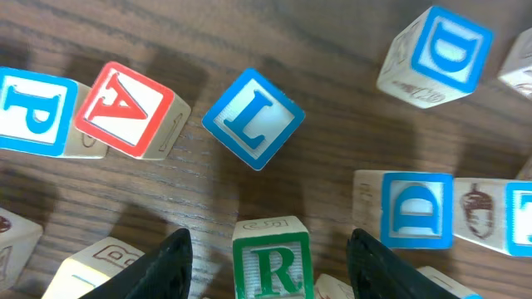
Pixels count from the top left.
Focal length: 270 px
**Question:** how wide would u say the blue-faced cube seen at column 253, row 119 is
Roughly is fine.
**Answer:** roughly 30 mm

